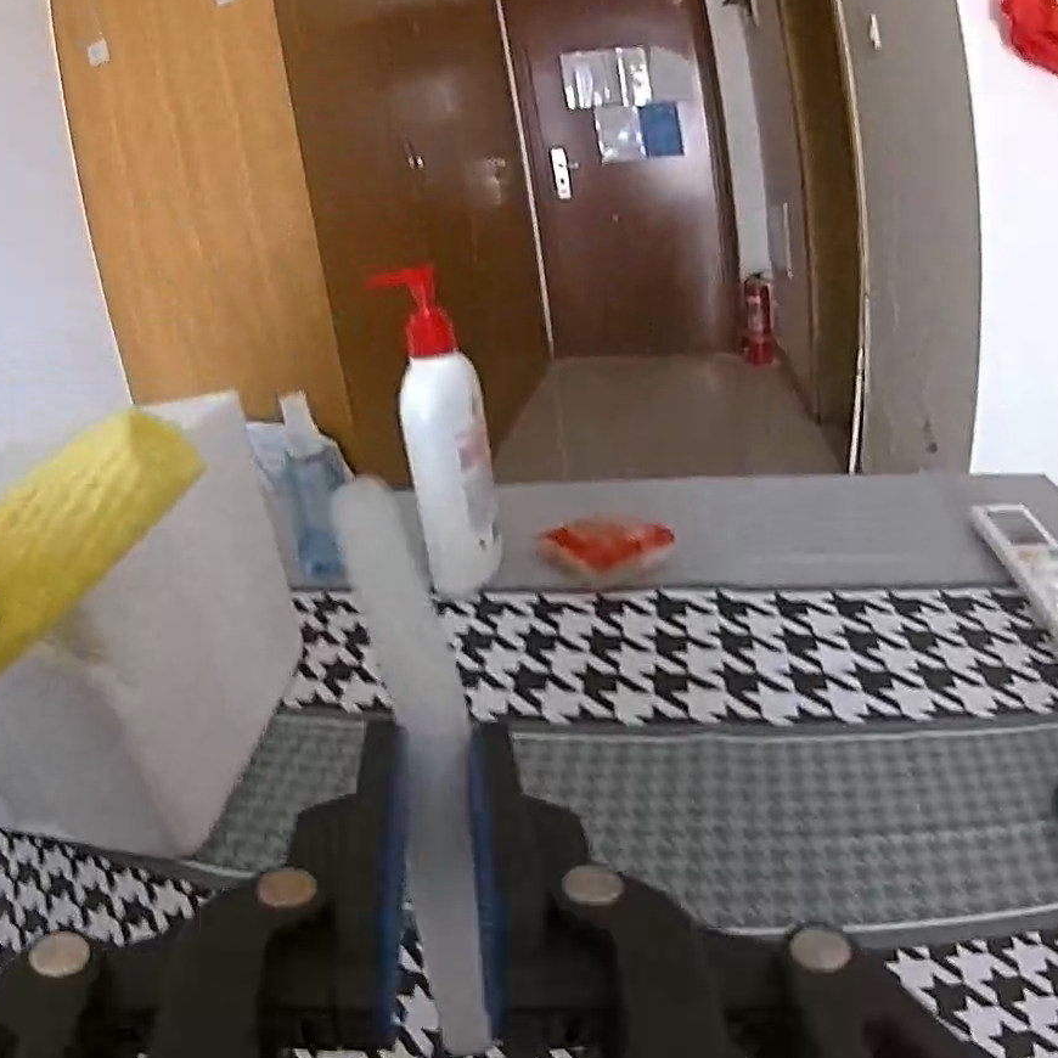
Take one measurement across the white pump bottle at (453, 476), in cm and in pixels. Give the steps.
Real size ~ 19.8 cm
Opposite edges: (415, 267), (475, 593)
Size in pixels = sqrt((475 - 415)**2 + (593 - 267)**2) = 331 px
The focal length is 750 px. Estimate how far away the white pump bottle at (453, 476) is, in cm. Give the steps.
Depth = focal length * real size / size in pixels = 750 * 19.8 / 331 = 44.9 cm
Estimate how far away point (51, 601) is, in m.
0.18
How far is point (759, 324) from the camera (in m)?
3.27
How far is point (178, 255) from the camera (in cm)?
148.7
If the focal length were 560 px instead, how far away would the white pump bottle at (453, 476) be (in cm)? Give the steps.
Depth = focal length * real size / size in pixels = 560 * 19.8 / 331 = 33.5 cm
